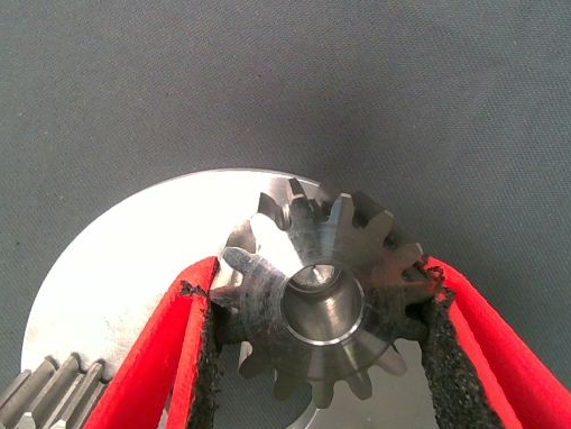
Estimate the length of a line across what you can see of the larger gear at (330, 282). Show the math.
True size ≈ 3.6 cm
Edges: (274, 370), (381, 206)
Size in the image = sqrt((381 - 274)^2 + (370 - 206)^2) = 196 px
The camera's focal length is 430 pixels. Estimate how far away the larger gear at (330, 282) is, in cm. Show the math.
Distance from the camera = focal length * true size / size in the image = 430 * 3.6 / 196 = 7.9 cm
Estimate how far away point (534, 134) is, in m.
0.14
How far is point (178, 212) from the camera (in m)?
0.13
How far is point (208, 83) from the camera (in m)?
0.13
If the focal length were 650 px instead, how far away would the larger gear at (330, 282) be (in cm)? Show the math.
Distance from the camera = focal length * true size / size in the image = 650 * 3.6 / 196 = 11.9 cm
